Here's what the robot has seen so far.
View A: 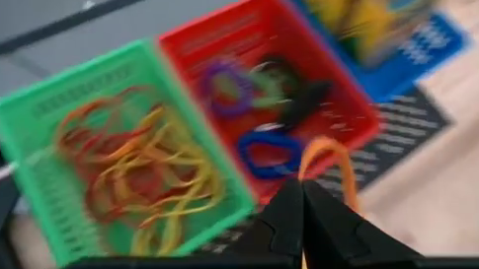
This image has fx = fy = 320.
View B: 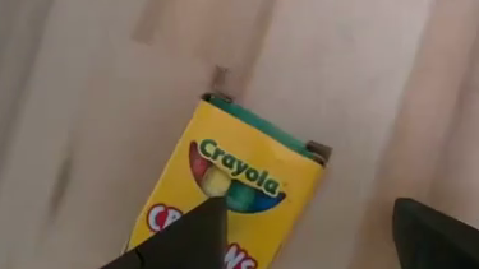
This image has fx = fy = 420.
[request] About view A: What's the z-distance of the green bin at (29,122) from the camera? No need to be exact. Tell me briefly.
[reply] Approximately 24 cm.
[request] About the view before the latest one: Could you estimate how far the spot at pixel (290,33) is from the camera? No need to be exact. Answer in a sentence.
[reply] That's 28 cm.
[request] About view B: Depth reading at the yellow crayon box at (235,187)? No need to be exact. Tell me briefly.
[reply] Looks like 11 cm.
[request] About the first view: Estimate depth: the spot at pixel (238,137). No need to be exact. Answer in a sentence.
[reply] Its depth is about 26 cm.
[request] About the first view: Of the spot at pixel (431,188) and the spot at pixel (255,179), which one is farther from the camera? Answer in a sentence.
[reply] I think the spot at pixel (431,188).
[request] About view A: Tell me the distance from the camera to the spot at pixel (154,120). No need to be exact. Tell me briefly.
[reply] Somewhere near 26 cm.
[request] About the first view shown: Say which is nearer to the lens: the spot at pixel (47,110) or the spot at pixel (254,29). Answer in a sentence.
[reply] Pretty sure it's the spot at pixel (47,110).
